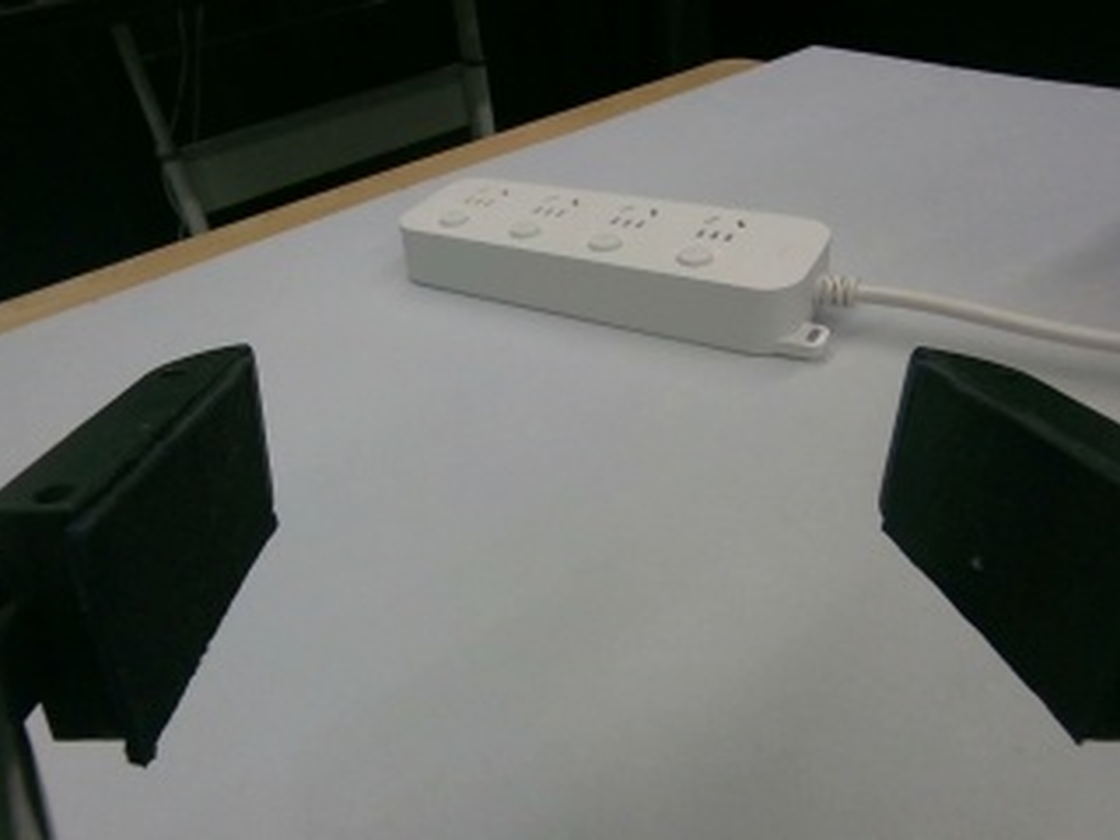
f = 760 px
the white power strip at column 617, row 260 depth estimate: 32 centimeters
true length of the white power strip at column 617, row 260: 20 centimeters
